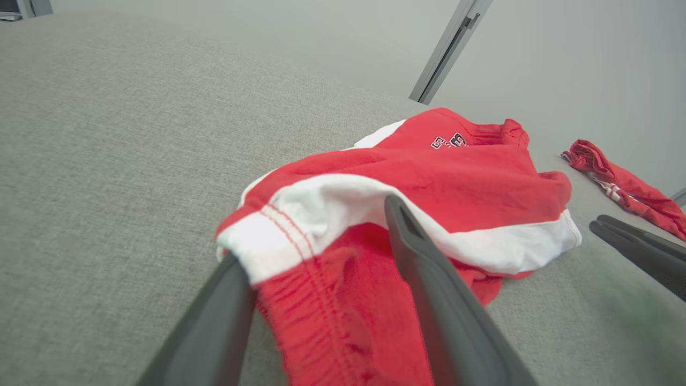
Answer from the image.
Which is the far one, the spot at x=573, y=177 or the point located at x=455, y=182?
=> the spot at x=573, y=177
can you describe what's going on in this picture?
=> a red and white piece of clothing is lying crumpled on a grey fabric-like surface, with dark gripper fingers reaching in from the bottom. another red piece of cloth sits off to the right, near another dark finger-like part. there's a plain pale wall or panel in the background.
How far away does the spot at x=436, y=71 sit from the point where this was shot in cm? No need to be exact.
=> approximately 70 cm
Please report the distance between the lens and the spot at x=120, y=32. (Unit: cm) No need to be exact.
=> approximately 29 cm
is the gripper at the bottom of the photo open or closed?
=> it's open, with a gap between its fingers.
